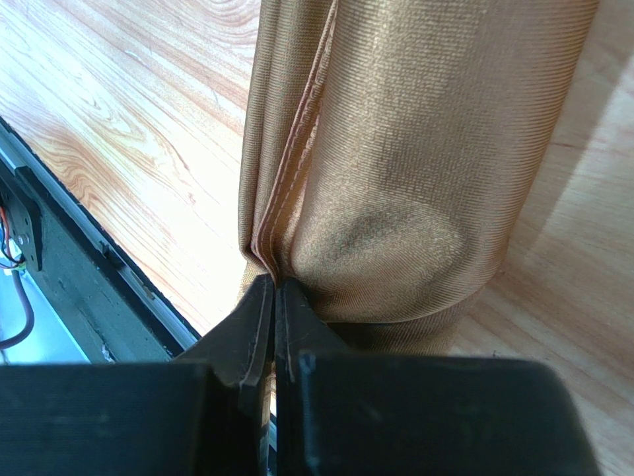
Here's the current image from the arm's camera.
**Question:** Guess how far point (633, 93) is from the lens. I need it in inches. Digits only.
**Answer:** 3.2

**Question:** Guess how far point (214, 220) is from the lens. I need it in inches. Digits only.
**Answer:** 7.0

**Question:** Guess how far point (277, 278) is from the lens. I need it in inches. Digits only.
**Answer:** 5.5

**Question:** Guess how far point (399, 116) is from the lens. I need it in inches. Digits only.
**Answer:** 3.9

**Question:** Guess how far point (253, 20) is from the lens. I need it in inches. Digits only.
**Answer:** 5.1

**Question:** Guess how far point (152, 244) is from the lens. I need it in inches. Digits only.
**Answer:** 8.7

